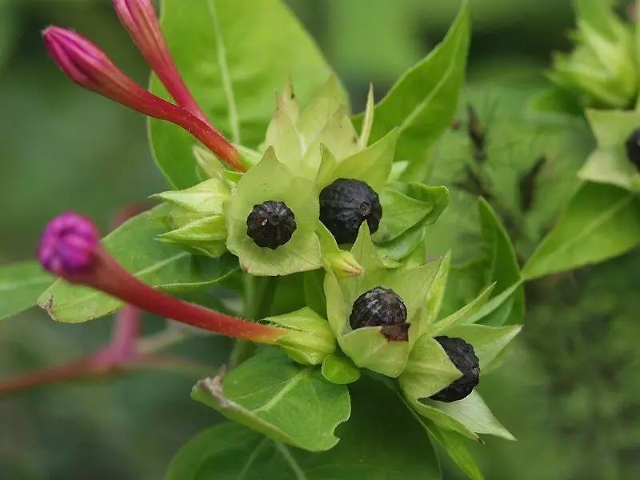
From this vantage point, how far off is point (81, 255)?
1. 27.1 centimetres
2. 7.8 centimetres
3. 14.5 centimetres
3. 14.5 centimetres
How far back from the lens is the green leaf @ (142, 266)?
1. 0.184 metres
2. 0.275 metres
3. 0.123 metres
1. 0.184 metres
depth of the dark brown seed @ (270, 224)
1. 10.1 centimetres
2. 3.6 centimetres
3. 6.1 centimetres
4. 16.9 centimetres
4. 16.9 centimetres
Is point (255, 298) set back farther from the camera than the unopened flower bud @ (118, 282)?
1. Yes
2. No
1. Yes
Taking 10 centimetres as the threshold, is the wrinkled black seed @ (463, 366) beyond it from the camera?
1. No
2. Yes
2. Yes
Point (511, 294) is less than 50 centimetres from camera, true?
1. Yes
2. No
1. Yes
